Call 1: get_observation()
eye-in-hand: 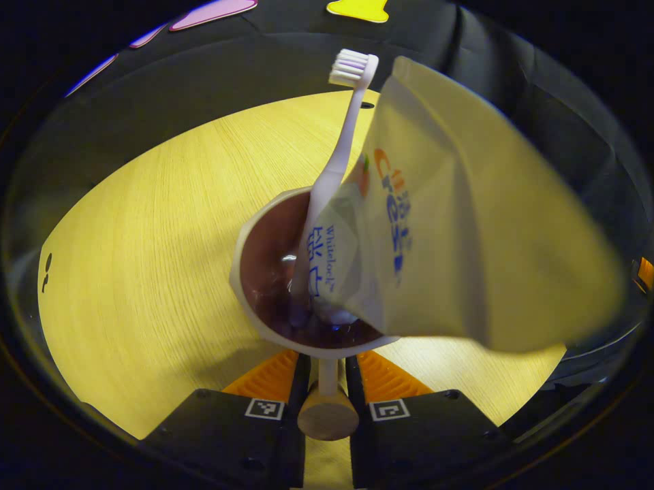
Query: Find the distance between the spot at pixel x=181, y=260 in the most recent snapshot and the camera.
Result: About 0.183 metres
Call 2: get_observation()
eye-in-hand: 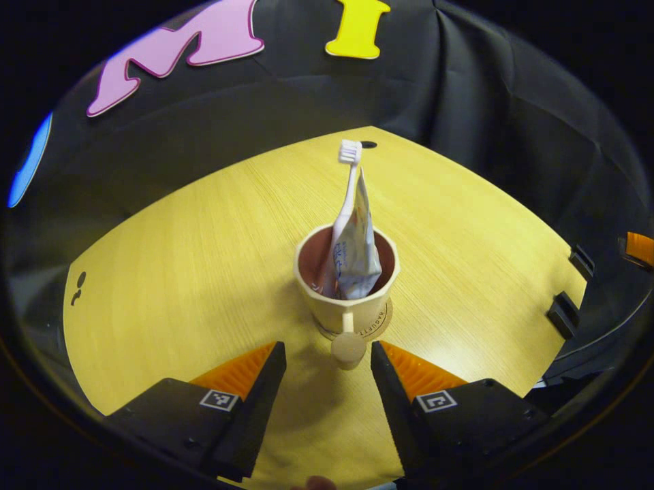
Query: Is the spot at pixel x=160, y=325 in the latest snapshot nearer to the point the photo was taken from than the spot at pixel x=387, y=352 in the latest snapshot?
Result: No
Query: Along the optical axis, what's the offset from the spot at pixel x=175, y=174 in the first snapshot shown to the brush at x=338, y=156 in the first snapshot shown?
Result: About -0.145 metres
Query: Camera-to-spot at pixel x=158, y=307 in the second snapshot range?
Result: About 0.228 metres
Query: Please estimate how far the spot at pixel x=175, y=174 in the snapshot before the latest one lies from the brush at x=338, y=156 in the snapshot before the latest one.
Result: About 0.278 metres
